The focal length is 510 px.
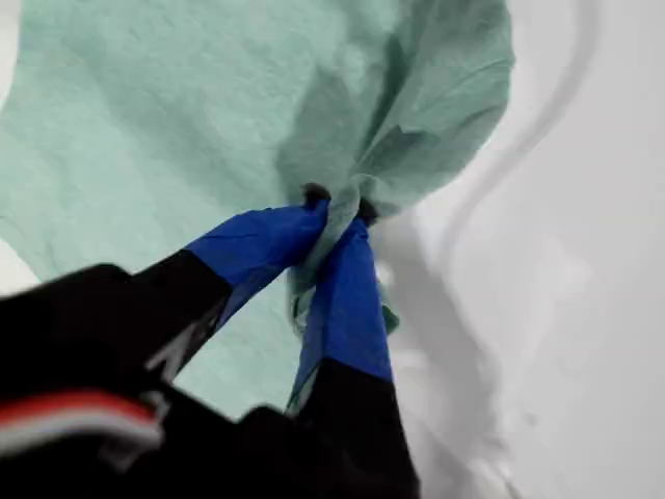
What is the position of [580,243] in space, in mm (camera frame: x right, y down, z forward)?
(110, -3, 226)

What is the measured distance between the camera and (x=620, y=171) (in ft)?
0.706

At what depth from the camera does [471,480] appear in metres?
0.286

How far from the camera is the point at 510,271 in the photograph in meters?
0.237

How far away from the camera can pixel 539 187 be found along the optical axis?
222 millimetres

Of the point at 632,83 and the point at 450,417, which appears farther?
the point at 450,417

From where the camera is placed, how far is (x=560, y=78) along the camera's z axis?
0.670 ft

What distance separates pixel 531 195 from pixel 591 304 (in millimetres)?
58

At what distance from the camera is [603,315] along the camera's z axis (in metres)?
0.235

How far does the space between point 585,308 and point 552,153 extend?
7.4cm

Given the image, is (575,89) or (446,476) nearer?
(575,89)

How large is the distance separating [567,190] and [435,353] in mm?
103

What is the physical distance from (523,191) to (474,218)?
0.077ft

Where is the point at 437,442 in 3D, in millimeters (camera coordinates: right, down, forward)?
(60, 106, 284)

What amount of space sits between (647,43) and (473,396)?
0.177m

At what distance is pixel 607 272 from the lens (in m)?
0.229

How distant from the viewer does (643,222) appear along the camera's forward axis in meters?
0.220

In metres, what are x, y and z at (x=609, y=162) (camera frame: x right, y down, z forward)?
(0.117, -0.037, 0.215)

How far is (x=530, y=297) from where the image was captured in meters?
0.239
